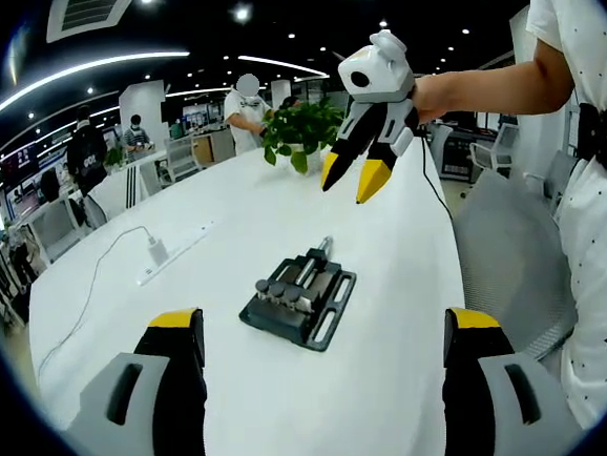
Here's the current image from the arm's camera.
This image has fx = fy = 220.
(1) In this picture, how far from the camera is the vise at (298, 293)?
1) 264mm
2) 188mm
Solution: 1) 264mm
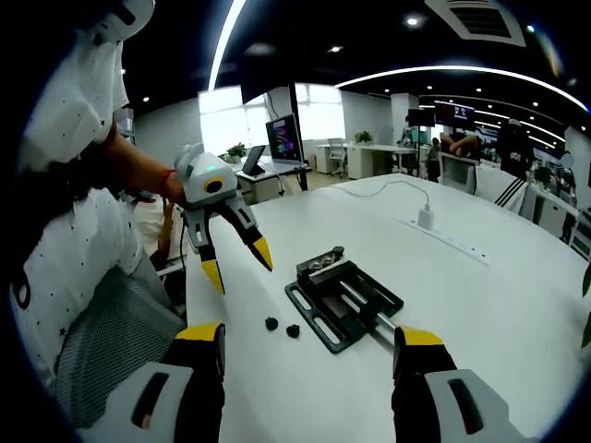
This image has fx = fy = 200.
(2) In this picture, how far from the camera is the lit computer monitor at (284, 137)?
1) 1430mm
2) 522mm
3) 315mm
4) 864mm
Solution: 4) 864mm
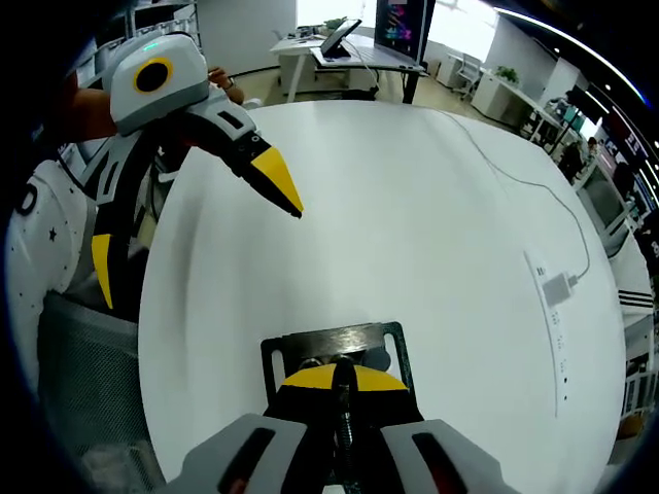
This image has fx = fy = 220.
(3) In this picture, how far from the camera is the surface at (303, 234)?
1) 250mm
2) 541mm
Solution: 1) 250mm
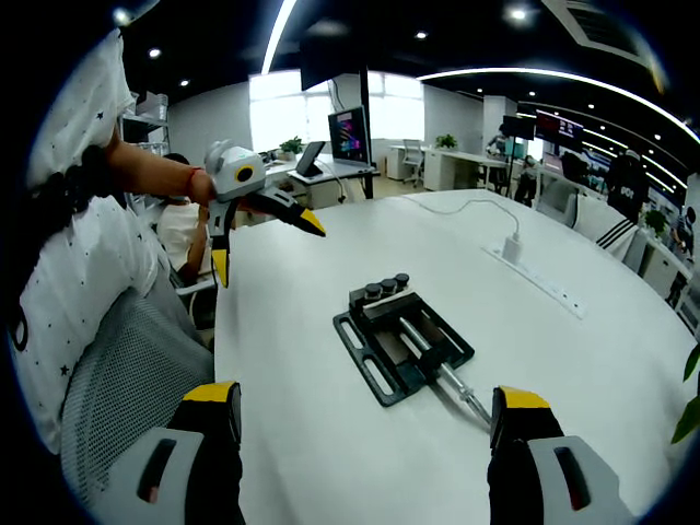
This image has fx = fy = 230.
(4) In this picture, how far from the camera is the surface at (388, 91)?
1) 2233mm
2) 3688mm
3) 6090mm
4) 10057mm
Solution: 2) 3688mm
